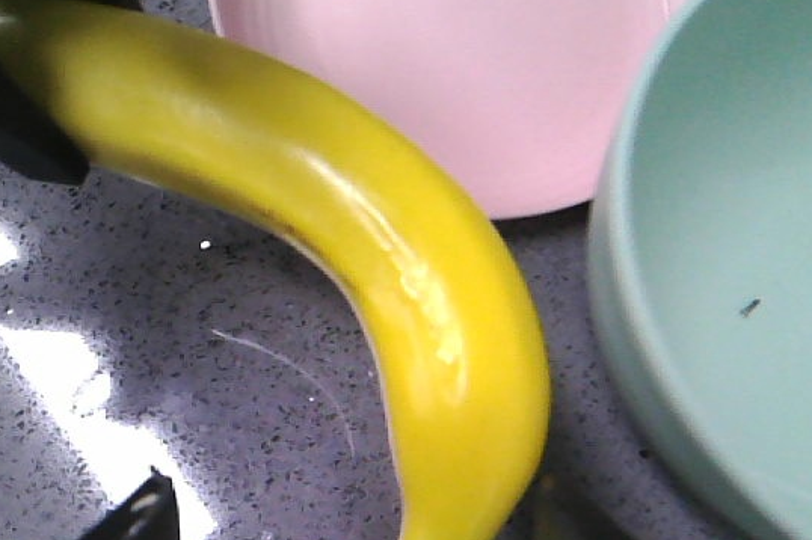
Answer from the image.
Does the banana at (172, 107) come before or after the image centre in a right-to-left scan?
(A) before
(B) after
(B)
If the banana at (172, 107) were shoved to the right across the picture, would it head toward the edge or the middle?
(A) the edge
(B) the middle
(B)
